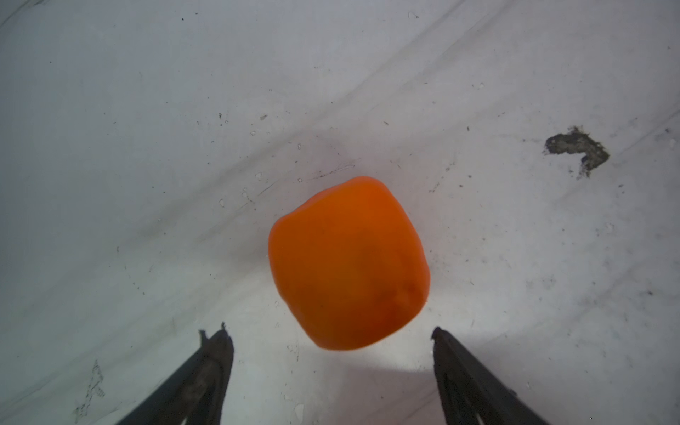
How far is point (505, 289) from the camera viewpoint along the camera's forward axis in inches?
5.48

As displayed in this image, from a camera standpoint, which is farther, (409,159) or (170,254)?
(170,254)

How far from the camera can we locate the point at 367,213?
0.095 meters

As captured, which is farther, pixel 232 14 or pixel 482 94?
pixel 232 14

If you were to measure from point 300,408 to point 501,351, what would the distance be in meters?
0.127

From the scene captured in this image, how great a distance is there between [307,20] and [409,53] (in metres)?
0.077

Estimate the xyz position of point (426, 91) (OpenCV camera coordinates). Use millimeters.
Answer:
(59, -71, 154)

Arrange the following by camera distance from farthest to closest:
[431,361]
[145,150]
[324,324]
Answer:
1. [145,150]
2. [431,361]
3. [324,324]

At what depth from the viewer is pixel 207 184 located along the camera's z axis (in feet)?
0.583

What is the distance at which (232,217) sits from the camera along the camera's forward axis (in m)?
0.172

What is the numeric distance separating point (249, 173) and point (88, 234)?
0.148 metres

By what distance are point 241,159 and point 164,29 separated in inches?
4.91

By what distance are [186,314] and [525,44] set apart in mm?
280

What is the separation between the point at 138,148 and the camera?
19.1 cm

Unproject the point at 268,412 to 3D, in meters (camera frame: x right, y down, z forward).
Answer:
(-0.044, 0.126, 0.159)

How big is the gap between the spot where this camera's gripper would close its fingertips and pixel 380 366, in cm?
7.3

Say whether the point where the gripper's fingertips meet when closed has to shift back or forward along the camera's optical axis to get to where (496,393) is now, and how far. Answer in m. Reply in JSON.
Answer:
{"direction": "back", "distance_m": 0.031}

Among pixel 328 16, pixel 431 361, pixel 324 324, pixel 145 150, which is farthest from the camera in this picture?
pixel 145 150

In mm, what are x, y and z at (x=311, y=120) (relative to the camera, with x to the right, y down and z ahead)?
(-16, -58, 166)

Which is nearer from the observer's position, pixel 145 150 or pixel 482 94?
pixel 482 94

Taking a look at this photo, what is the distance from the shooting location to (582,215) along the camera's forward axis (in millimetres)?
135

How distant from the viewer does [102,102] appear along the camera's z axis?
0.200m

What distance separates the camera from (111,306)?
186mm

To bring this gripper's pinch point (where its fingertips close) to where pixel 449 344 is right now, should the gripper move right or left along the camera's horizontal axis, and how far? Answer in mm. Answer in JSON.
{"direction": "right", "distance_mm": 41}

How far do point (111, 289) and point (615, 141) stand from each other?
0.351 m

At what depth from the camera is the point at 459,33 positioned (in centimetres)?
15.2

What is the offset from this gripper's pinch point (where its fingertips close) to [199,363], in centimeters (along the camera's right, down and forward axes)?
(-4.2, -0.6, -1.9)
